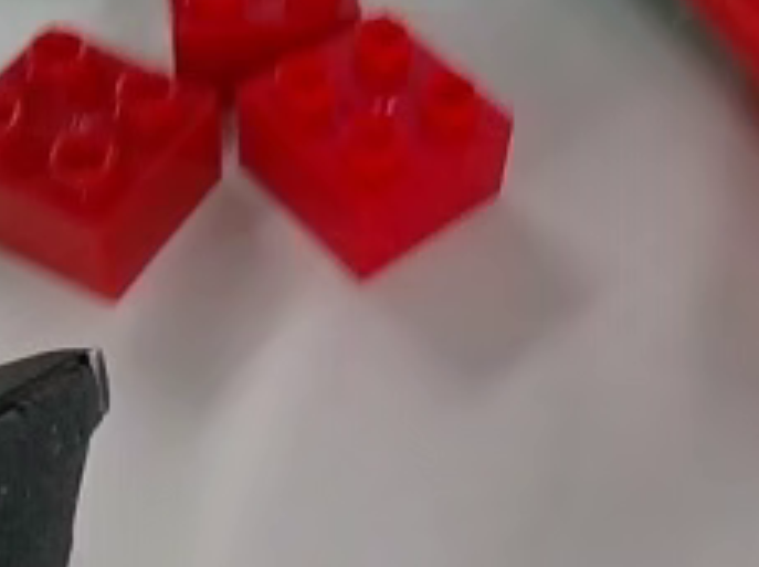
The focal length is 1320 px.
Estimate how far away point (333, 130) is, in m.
0.20
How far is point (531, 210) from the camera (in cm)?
21.8
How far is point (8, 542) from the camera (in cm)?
8.4
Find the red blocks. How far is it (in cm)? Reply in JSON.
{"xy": [200, 107], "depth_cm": 20.2}
